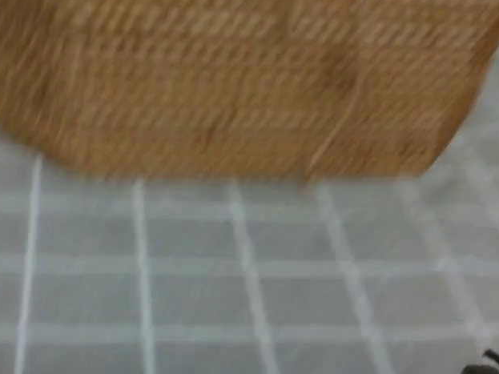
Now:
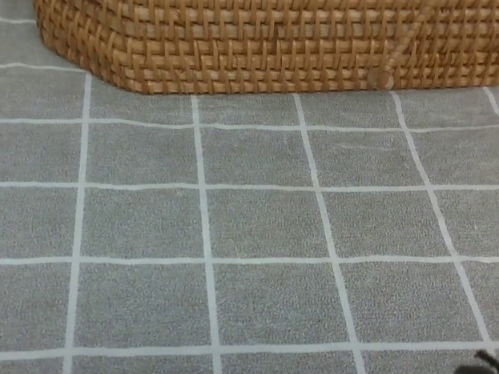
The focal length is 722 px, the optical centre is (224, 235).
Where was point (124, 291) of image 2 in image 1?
[68, 358]
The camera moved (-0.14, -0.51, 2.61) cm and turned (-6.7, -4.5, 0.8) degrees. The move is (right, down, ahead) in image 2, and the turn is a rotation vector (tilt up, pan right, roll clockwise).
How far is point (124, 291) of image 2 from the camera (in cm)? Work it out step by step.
Match in image 1: (68, 358)
Lens distortion: small
With the camera's turn undone = (68, 358) rotated by (6.7, 4.5, -0.8) degrees = (129, 273)
Disparity in y = 273 - 291 = -18 px
Pixels from centre = 273 - 235 = 38 px
Depth = (focal length * move down - pixels from centre * move ahead) / disparity = (722 * (-0.51) - 38 * 2.61) / (-18) = (-368.22 - 99.18) / (-18) = -467.4 / (-18) = 26.0 cm
